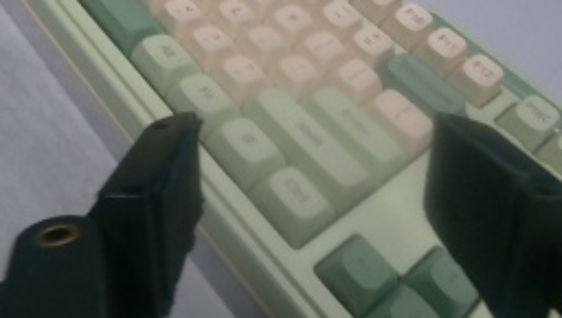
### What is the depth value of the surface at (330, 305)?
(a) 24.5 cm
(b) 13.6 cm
b

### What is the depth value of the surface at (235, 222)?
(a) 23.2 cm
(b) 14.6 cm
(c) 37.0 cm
b

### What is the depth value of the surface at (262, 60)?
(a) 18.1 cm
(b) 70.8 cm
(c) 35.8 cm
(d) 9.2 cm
a

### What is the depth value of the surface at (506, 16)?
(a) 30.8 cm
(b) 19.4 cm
a

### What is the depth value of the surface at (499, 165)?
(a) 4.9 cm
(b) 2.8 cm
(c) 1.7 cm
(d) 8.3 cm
d

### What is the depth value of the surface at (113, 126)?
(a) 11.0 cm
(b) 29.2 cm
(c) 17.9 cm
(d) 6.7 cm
c

